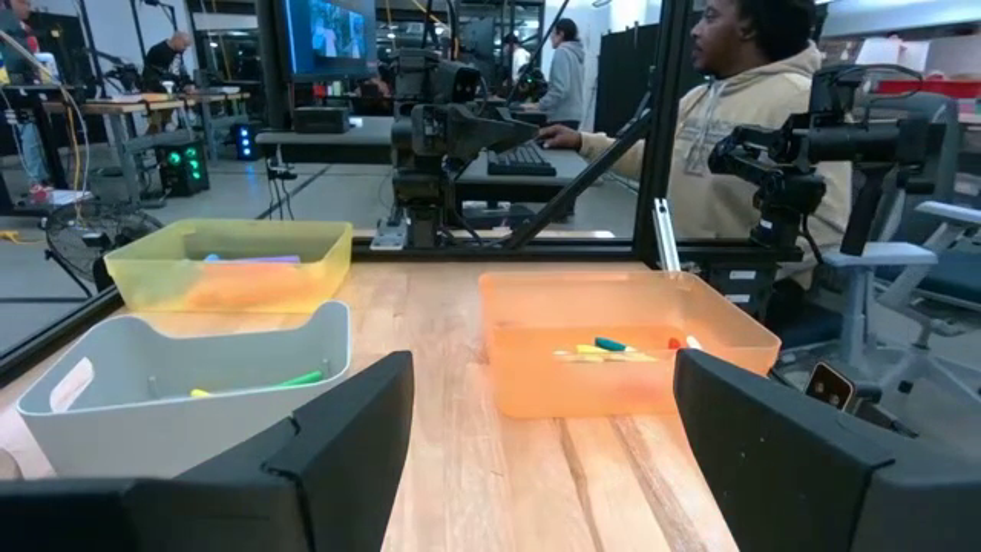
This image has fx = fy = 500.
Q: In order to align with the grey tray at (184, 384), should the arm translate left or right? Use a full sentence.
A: To grasp the grey tray at (184, 384), the jaws have to slide left.
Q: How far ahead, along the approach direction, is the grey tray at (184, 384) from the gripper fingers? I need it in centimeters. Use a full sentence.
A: To be level with the grey tray at (184, 384), the gripper must still advance 27.6 cm.
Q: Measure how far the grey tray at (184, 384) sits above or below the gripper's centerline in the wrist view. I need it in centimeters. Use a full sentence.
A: In the tool frame, the up-or-down offset from the tool line to the grey tray at (184, 384) is 17.6 cm down.
